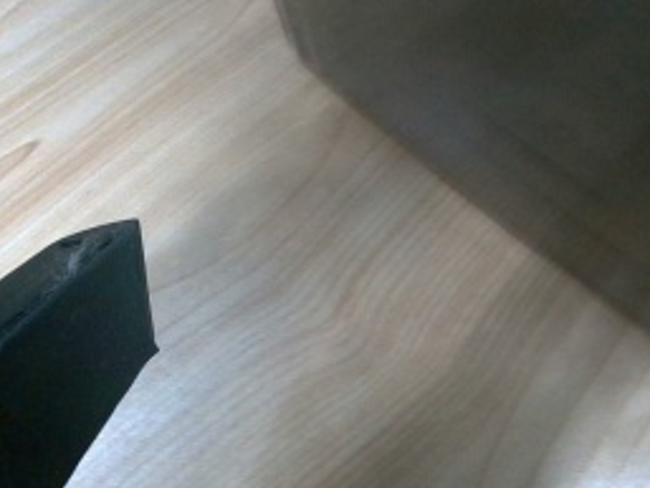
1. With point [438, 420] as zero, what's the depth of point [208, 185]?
3.0 centimetres
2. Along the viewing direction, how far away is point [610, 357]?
13.9 centimetres
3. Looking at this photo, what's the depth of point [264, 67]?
18.2 centimetres
